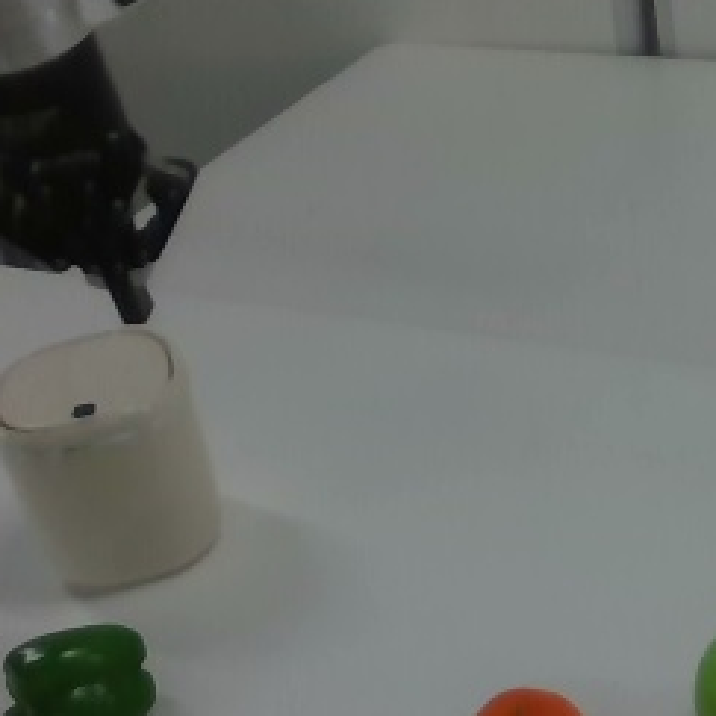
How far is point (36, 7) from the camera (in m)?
0.911
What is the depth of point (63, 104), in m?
0.948
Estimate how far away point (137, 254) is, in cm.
102.8
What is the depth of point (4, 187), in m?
1.012
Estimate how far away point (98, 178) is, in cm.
99.2
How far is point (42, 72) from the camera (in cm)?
95.4
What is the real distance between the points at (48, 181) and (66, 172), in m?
0.011
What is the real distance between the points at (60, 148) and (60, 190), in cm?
4.7
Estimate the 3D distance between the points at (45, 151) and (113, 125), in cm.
4.0
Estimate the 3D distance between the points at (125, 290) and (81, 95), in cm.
13.3
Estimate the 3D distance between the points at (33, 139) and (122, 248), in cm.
9.2
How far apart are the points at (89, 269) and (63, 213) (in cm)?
4.2
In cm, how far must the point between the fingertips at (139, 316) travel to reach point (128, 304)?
1.9
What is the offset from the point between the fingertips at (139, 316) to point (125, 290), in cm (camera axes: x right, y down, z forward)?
-0.2, -1.4, -2.5
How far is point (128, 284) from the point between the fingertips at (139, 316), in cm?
3.2
